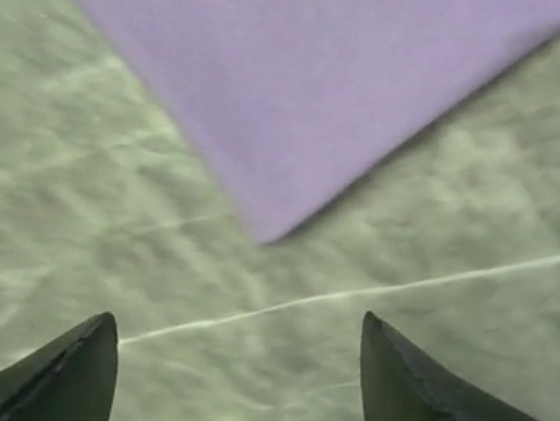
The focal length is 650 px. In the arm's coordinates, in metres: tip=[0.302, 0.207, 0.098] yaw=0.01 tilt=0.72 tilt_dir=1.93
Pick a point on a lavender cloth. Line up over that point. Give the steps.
Lavender cloth: at (305, 10)
Spot straight below the gripper: (318, 254)
Error right in the image ≈ -0.005 m
Error up in the image ≈ 0.083 m
Image right, in the arm's axes = (cos(yaw), sin(yaw)) = (cos(0.01), sin(0.01)) = (1.000, 0.010)
Image up, in the arm's axes = (-sin(yaw), cos(yaw)) = (-0.010, 1.000)
Move = error right × image right + error up × image up = -0.005 × (1.000, 0.010) + 0.083 × (-0.010, 1.000) = (-0.006, 0.083) m
Goal = tip + move = (0.302, 0.207) + (-0.006, 0.083) = (0.296, 0.290) m
Length of the move = √((-0.006)² + 0.083²) = 0.083 m
Lined up before the move (within 0.02 m)? 0.083 ≥ 0.02, so no
